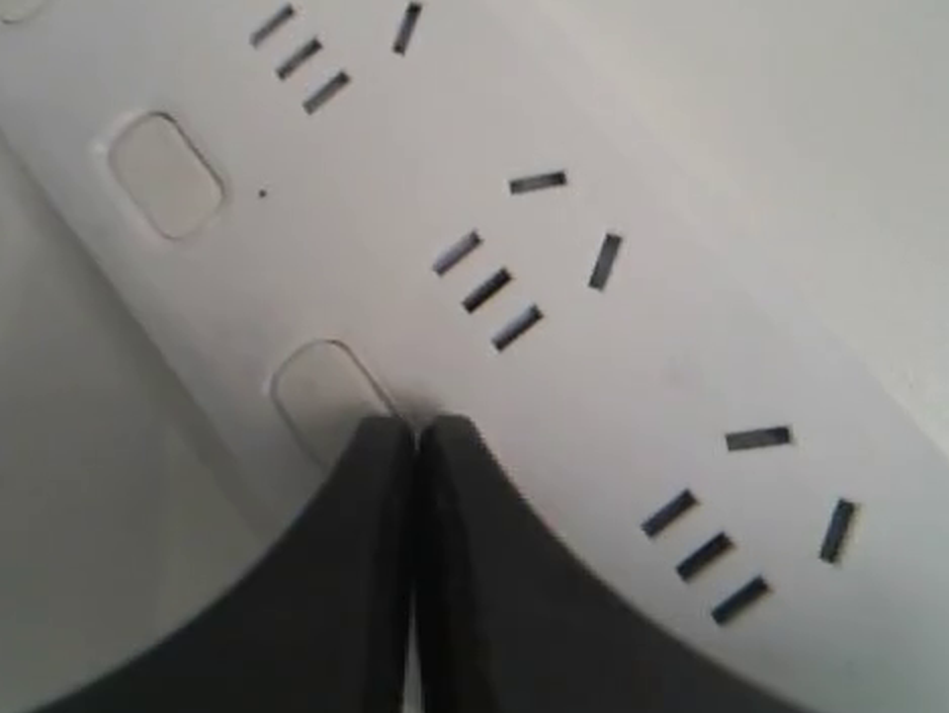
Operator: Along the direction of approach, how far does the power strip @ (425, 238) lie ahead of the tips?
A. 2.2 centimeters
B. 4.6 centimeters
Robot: A
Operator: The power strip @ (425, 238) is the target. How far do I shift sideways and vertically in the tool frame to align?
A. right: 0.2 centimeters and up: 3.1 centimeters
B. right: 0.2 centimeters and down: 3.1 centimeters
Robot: A
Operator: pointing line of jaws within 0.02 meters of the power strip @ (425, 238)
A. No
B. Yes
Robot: A
